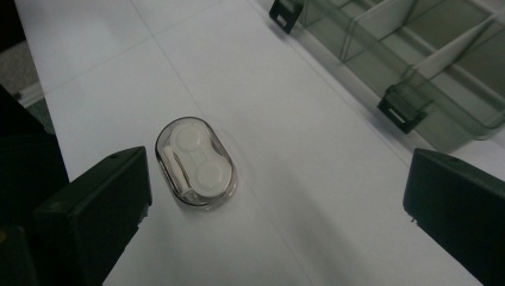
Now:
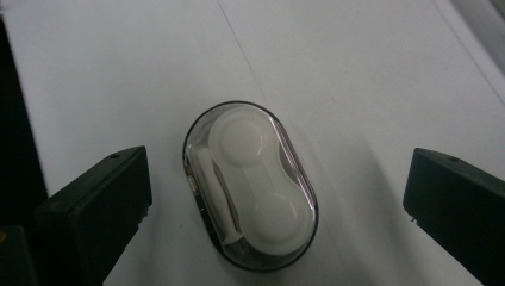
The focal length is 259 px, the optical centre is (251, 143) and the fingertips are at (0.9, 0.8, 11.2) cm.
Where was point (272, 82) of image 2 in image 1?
[209, 108]
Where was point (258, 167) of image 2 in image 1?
[198, 150]
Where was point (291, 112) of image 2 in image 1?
[221, 123]
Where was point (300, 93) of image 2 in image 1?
[226, 111]
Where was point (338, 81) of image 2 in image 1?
[248, 101]
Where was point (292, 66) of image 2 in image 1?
[220, 97]
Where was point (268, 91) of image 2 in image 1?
[207, 112]
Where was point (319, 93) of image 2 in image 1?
[237, 109]
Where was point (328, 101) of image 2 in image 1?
[242, 113]
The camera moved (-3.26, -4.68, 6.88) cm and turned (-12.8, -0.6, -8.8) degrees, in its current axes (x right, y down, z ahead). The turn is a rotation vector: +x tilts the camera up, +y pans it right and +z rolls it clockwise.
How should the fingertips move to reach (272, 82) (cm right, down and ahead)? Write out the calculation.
Match in image 1: (209, 108)
Lens distortion: small
Corrected for the turn = (209, 108) rotated by (12.8, 0.6, 8.8) degrees = (220, 40)
Shift in x = 220 - 272 = -52 px
Pixels from centre = 220 - 251 = -31 px
Depth = (focal length × move right - pixels from centre × move ahead) / shift = (259 × (-3.26) - (-31) × 6.88) / (-52) = (-844.34 - (-213.28)) / (-52) = -631.06 / (-52) = 12.1 cm
Right of the camera = (x - centre x) × depth / focal length = (272 - 251) × 12.1 / 259 = 1.0 cm
Down from the camera = (y - centre y) × depth / focal length = (82 - 143) × 12.1 / 259 = -2.8 cm
Offset = (right, down, depth) - fingertips = (1.0, -2.8, 12.1) - (0.9, 0.8, 11.2) = (0.1, -3.6, 0.9) cm
If I closed now, would that point be between the fingertips? no
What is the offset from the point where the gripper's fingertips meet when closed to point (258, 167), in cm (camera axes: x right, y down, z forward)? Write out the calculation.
Match in image 1: (198, 150)
Lens distortion: small
Corrected for the turn = (198, 150) rotated by (12.8, 0.6, 8.8) degrees = (204, 83)
Shift in y = 83 - 167 = -84 px
Pixels from centre = 83 - 143 = -60 px
Depth = (focal length × move down - pixels from centre × move ahead) / shift = (259 × (-4.68) - (-60) × 6.88) / (-84) = (-1212.12 - (-412.8)) / (-84) = -799.32 / (-84) = 9.5 cm
Right of the camera = (x - centre x) × depth / focal length = (258 - 251) × 9.5 / 259 = 0.3 cm
Down from the camera = (y - centre y) × depth / focal length = (167 - 143) × 9.5 / 259 = 0.9 cm
Offset = (right, down, depth) - fingertips = (0.3, 0.9, 9.5) - (0.9, 0.8, 11.2) = (-0.6, 0.1, -1.7) cm
If I closed now, would that point be between the fingertips? yes
